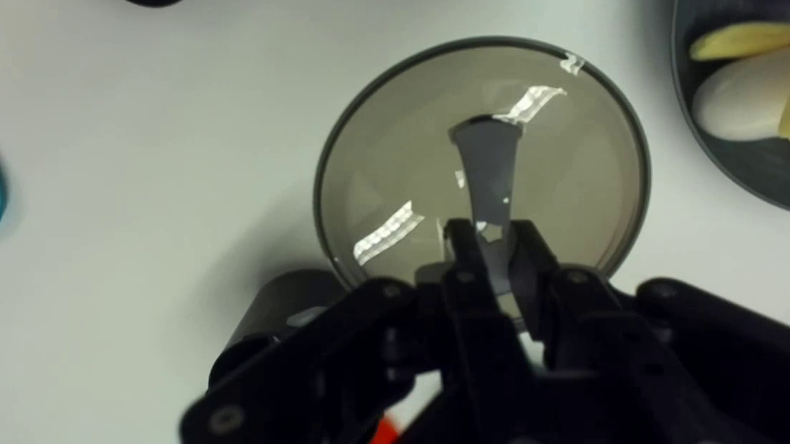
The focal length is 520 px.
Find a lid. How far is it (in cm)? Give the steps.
Location: (486, 82)
Edges: (319, 165), (646, 152)
Apparent size = √((646 - 319)² + (165 - 152)²) = 327 px
Actual size ≈ 11.1 cm
Distance from the camera = focal length · actual size / apparent size = 520 · 11.1 / 327 = 17.7 cm
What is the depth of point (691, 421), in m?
0.074
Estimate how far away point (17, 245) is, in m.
0.418
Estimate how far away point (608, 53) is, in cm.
31.8
